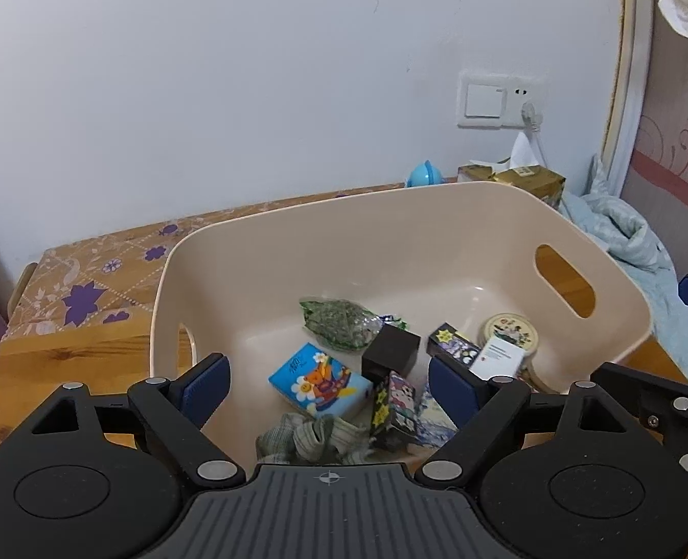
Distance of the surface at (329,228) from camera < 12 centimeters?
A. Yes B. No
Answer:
B. No
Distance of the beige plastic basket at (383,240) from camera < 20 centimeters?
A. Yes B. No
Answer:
B. No
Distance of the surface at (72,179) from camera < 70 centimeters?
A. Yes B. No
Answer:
A. Yes
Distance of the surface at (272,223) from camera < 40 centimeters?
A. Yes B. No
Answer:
A. Yes
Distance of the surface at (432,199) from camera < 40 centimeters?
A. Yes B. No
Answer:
A. Yes
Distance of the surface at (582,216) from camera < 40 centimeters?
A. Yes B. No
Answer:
B. No
